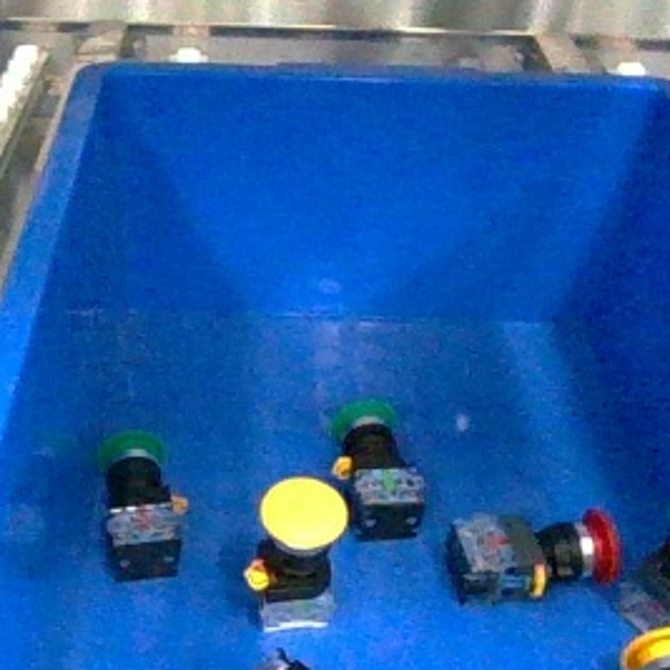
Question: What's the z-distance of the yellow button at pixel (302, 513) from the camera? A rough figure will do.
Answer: around 0.49 m

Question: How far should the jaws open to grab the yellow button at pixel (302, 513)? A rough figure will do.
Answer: around 0.04 m

